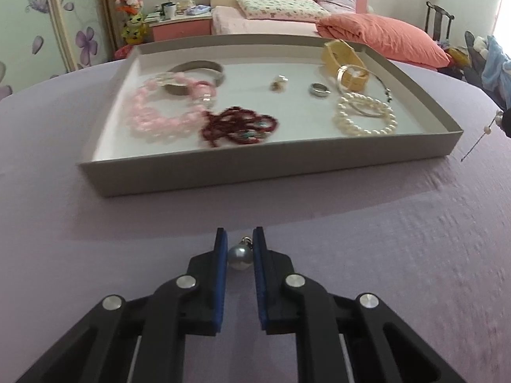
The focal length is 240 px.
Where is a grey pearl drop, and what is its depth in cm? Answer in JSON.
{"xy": [240, 259], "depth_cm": 11.5}
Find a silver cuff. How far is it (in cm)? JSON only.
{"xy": [201, 70], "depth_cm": 25.9}
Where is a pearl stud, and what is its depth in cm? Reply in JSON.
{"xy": [279, 82], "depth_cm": 23.3}
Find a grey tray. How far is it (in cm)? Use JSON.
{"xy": [280, 166], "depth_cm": 15.0}
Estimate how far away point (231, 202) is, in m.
0.150
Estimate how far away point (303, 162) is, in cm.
15.1
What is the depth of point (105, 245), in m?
0.127
